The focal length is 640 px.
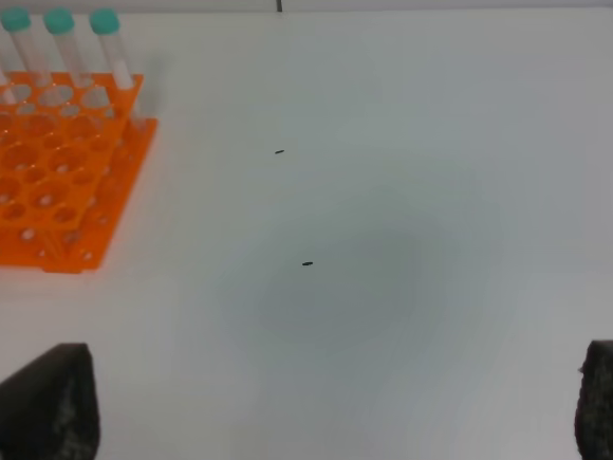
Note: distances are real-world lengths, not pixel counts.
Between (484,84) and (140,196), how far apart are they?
33.3 centimetres

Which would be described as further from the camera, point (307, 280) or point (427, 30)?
point (427, 30)

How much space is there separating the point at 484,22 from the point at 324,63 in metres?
0.181

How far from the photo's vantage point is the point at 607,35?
0.654m

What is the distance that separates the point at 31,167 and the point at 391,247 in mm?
271

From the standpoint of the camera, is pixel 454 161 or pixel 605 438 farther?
pixel 454 161

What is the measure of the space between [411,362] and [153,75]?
1.267 feet

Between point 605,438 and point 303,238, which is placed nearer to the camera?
point 605,438

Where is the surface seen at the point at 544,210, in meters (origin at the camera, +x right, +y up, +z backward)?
(0.185, 0.015, -0.499)

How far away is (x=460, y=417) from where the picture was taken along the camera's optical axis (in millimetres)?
391

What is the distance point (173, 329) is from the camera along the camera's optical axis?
17.30 inches

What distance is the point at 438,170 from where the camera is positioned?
53.2 centimetres

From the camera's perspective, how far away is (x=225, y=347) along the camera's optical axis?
16.88 inches

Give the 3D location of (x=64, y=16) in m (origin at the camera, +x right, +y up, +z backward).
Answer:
(-0.187, 0.166, -0.506)

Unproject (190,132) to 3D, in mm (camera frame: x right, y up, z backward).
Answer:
(-103, 87, -575)

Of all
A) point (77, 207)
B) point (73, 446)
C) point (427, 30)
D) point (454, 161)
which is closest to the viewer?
point (73, 446)

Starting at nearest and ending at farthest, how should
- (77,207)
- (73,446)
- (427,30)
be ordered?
(73,446) → (77,207) → (427,30)

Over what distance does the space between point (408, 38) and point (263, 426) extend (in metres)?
0.435

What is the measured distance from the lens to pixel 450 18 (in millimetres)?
685

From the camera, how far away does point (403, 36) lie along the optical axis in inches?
26.15

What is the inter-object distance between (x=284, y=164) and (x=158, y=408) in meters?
0.229

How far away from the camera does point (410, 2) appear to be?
2.272 feet

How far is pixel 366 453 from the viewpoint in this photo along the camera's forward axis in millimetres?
379
